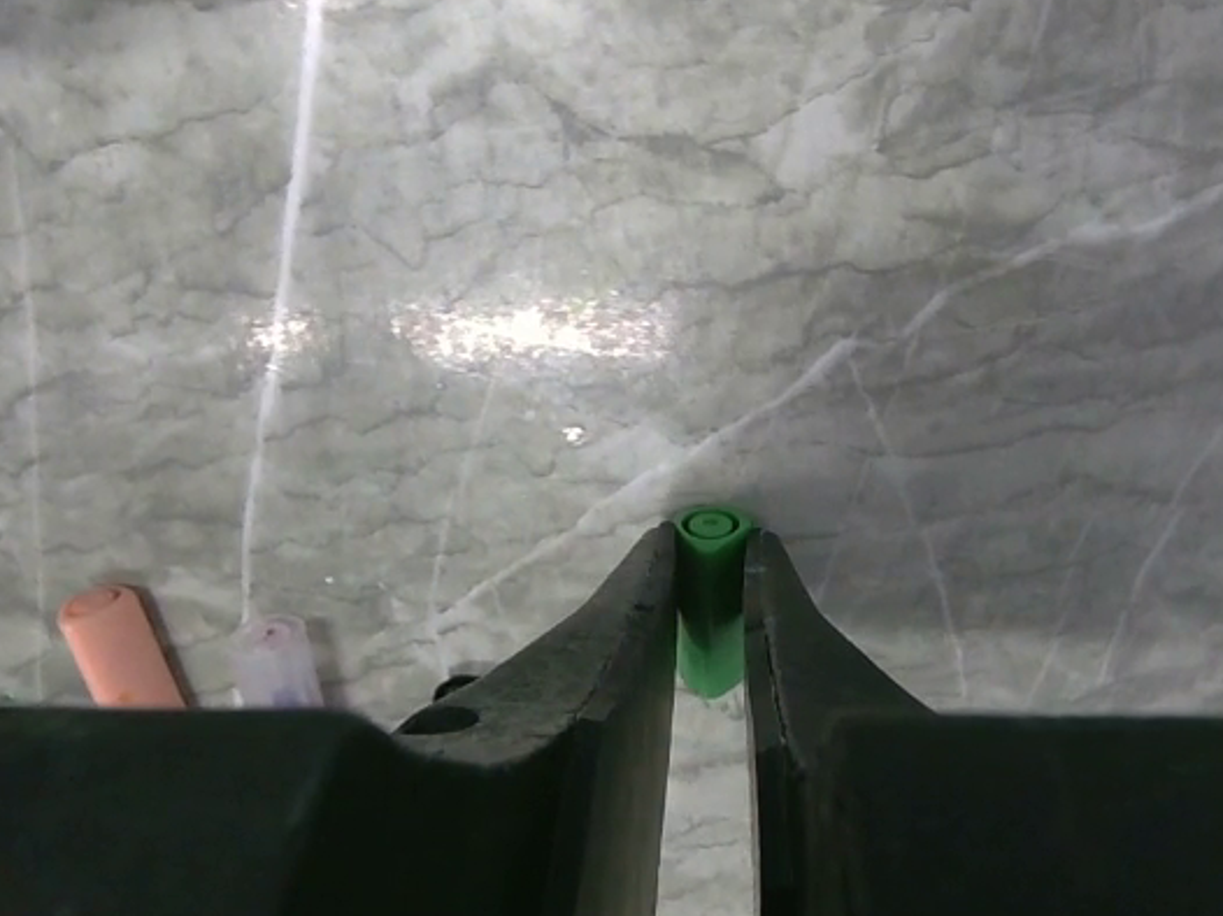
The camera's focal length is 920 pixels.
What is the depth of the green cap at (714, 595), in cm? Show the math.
Actual span: about 3.2 cm
Opposite edges: (714, 507), (714, 698)
Span in the image = 698 - 507 = 191 px
Depth = focal length * actual span / span in the image = 920 * 3.2 / 191 = 15.4 cm
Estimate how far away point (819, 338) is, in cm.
13.4
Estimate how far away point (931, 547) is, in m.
0.148
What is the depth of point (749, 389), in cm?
13.9
